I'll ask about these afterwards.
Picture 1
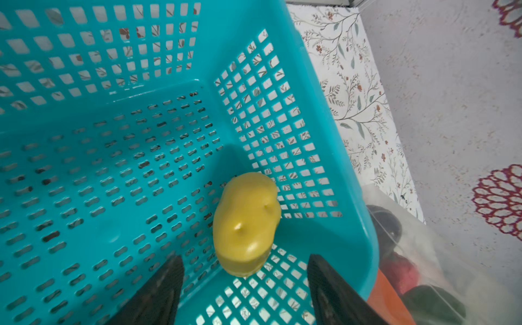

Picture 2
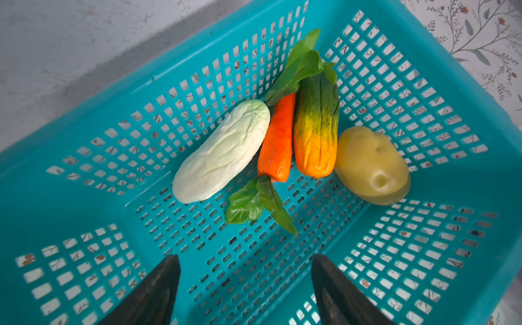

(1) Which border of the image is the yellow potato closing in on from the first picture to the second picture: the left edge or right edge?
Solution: right edge
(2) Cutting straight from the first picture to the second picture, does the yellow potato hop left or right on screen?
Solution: right
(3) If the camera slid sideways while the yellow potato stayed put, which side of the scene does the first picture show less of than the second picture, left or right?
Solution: left
